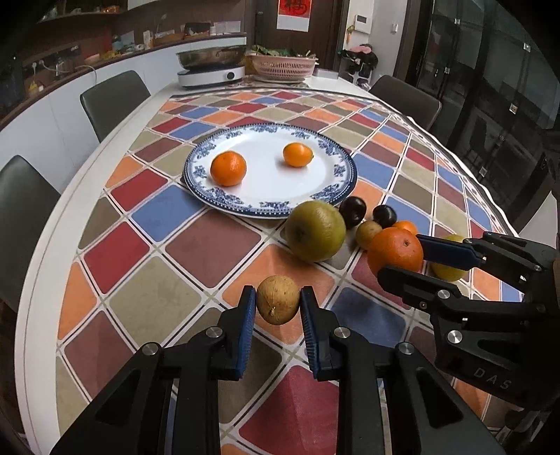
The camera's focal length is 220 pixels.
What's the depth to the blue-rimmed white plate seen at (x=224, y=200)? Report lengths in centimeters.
20.6 centimetres.

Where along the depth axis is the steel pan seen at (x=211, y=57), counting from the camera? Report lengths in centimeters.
48.4 centimetres.

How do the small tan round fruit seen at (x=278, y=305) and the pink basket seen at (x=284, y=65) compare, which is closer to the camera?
The small tan round fruit.

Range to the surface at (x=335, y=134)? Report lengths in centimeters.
34.8 centimetres.

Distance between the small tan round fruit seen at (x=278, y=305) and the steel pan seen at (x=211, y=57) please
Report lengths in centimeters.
74.8 centimetres.

